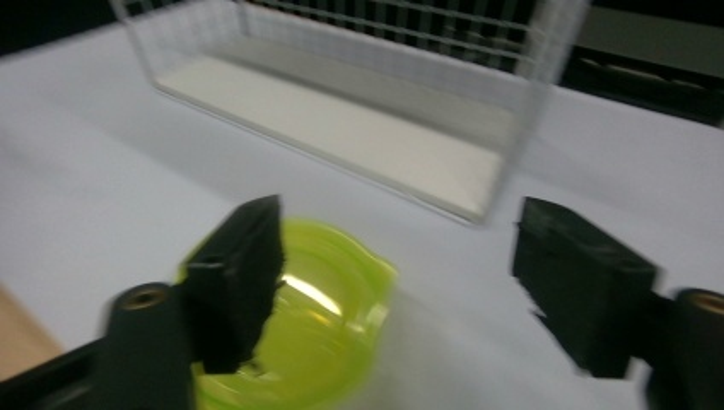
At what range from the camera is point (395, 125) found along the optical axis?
1.174 ft

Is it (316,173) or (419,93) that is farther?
(419,93)

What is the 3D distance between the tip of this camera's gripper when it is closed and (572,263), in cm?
5.1

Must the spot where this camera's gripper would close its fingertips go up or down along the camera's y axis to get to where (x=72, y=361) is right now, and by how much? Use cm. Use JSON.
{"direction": "down", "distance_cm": 1.8}

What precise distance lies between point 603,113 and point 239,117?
0.39m

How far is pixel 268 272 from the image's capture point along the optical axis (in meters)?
0.08

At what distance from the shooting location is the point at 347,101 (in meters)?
0.39

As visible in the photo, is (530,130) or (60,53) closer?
(530,130)

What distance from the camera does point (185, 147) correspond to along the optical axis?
1.167 ft

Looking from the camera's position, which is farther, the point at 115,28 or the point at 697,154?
the point at 115,28

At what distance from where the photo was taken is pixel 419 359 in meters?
0.21

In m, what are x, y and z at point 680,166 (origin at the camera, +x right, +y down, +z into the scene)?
(0.292, -0.035, 0.337)

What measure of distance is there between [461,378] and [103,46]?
2.006 feet

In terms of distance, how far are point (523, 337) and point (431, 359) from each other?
2.32 inches

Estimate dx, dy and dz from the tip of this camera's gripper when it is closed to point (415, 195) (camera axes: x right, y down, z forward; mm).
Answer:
(35, -14, 188)

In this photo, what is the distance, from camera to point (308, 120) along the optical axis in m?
0.37

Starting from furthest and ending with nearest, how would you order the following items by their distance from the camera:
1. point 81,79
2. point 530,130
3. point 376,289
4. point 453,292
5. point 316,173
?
point 81,79 > point 530,130 > point 316,173 > point 453,292 > point 376,289

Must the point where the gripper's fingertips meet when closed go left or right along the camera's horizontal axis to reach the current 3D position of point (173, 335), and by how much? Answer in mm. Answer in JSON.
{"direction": "left", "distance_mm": 37}

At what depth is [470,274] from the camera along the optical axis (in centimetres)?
25.5

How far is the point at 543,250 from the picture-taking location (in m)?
0.09

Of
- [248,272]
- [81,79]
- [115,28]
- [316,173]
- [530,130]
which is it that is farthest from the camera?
[115,28]

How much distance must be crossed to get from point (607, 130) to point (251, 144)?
359 millimetres

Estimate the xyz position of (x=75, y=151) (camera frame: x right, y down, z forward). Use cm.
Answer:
(-27.3, -5.1, 35.2)

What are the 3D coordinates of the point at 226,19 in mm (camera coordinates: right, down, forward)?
(-209, -286, 571)

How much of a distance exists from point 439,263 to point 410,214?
2.00 inches

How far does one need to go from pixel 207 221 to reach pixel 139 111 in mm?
199

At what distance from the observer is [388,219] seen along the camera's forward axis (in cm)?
29.1
